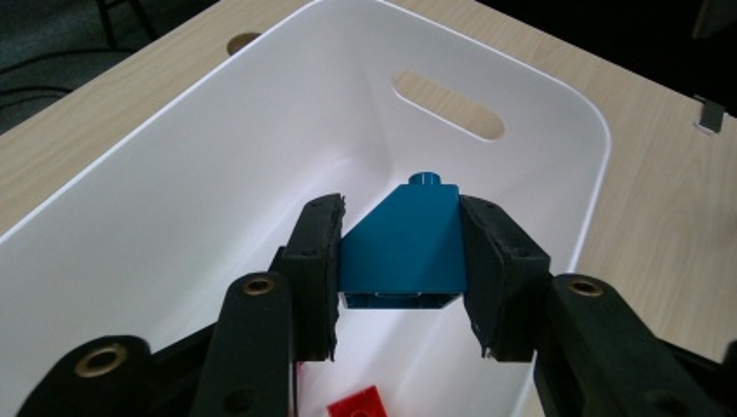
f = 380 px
am i right that the surface at (459,117) is further from camera than the white bin at (174,200)
yes

am i right that the surface at (682,240) is further from camera than the blue sloped brick at (405,247)
yes

am i right that the surface at (593,79) is further from camera than the surface at (412,30)
yes

am i right that the surface at (174,75) is further from camera than the surface at (588,266)
yes

510 millimetres: is the surface at (360,132) farther than that from the camera?
no

